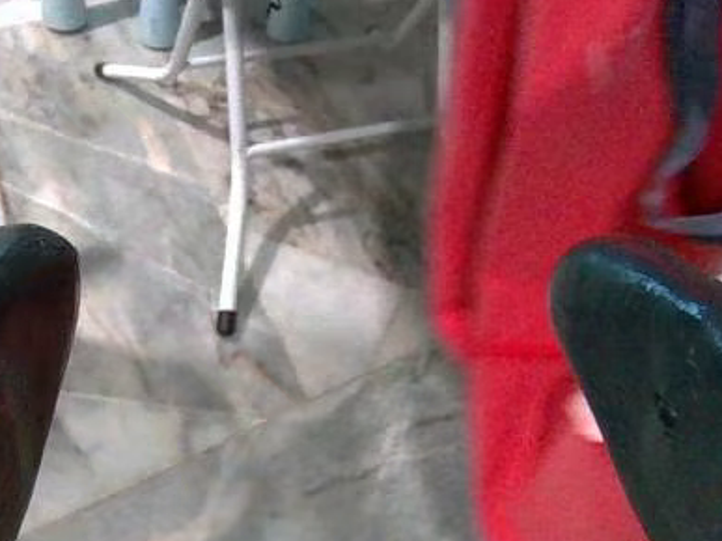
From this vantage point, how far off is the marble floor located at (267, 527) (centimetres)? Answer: approximately 85.9 cm
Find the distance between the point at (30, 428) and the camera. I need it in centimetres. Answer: approximately 8.2 cm
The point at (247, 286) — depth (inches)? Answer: approximately 41.6 in
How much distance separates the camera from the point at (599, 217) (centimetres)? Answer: approximately 39.3 cm
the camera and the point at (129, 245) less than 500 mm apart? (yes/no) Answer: no
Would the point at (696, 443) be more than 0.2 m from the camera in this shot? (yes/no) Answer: no
